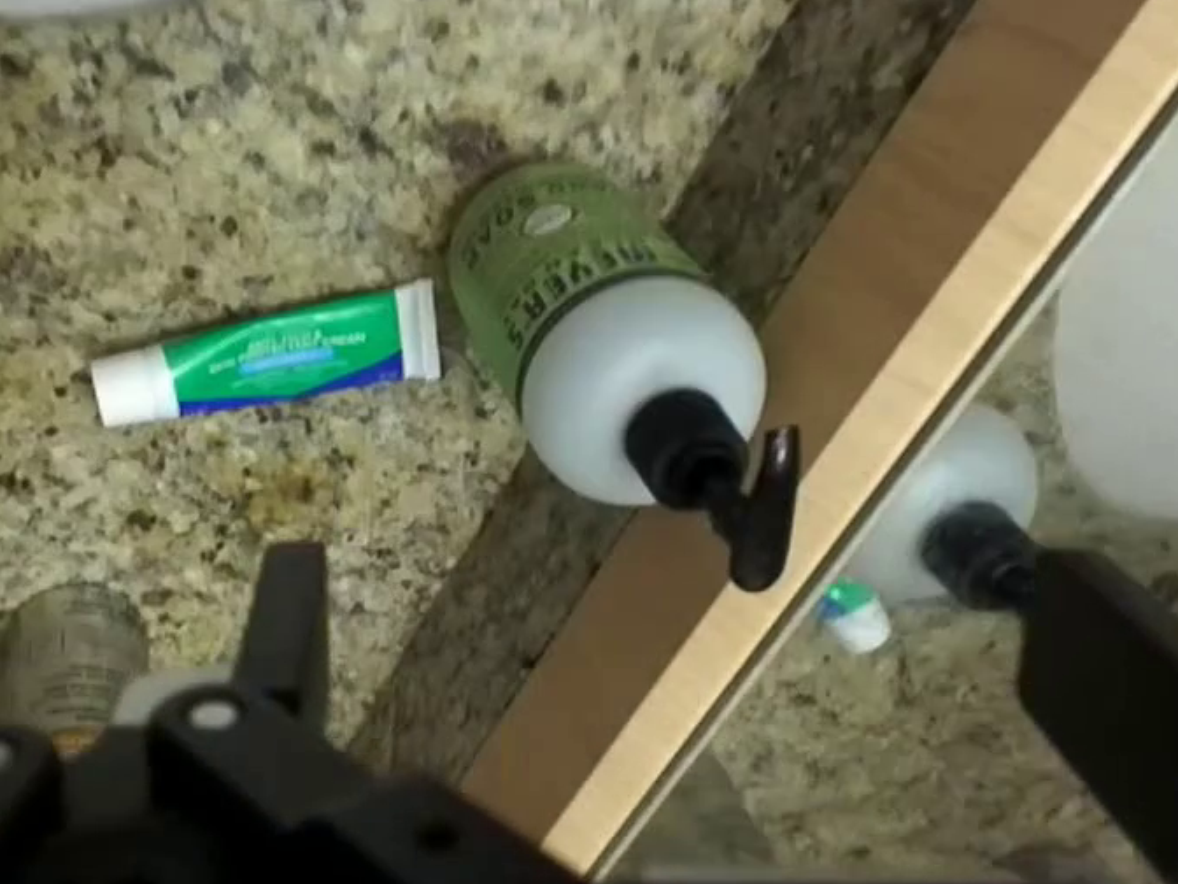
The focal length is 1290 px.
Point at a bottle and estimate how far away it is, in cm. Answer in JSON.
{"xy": [621, 353], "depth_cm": 32.1}
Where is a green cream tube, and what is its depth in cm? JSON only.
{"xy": [347, 344], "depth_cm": 43.3}
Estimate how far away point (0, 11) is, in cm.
36.9
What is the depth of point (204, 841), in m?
0.111
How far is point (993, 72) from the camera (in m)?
0.328
